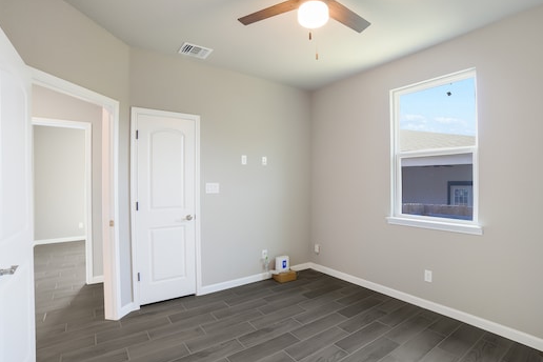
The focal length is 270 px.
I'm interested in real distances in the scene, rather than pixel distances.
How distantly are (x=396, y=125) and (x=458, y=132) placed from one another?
68cm

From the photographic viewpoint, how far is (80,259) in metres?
4.96

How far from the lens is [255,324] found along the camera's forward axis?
8.66 ft

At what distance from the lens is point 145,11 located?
2.33 meters

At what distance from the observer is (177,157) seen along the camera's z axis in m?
3.25

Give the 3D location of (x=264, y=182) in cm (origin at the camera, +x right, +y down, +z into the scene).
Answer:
(-8, 3, 390)

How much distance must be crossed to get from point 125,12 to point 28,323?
240 cm

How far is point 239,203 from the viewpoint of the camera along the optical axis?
3.68 metres

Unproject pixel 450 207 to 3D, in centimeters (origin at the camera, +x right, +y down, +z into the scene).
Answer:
(187, 28, 276)

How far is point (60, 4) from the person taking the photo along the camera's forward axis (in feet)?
7.12

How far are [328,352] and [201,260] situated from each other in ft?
5.98

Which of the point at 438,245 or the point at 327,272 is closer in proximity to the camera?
the point at 438,245

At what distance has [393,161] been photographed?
126 inches

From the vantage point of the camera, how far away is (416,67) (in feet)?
9.68

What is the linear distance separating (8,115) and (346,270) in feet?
12.0

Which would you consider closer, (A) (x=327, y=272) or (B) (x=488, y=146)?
(B) (x=488, y=146)

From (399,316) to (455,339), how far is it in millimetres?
520

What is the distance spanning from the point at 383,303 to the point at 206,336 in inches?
75.4

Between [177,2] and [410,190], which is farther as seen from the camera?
[410,190]

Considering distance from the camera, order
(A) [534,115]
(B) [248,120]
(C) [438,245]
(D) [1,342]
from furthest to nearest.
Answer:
(B) [248,120] → (C) [438,245] → (A) [534,115] → (D) [1,342]

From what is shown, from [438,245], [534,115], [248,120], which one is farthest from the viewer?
[248,120]

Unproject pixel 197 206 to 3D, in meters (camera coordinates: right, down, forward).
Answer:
(-0.89, 0.32, 3.35)

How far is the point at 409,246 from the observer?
300 cm
